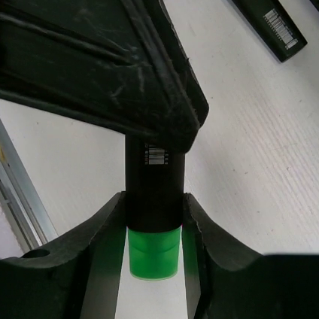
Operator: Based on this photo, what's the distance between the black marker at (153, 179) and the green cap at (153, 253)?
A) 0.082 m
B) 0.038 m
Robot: B
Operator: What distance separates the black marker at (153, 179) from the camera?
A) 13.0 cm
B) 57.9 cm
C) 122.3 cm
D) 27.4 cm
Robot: A
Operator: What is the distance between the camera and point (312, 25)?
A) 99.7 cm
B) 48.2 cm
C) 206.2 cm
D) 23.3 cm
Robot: D
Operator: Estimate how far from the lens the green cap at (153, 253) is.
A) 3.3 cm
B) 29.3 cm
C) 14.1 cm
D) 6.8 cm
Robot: C
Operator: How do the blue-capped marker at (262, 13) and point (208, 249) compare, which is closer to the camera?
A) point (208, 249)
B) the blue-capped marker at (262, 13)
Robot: A
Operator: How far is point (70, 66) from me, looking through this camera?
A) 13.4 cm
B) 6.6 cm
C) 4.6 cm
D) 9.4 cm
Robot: D
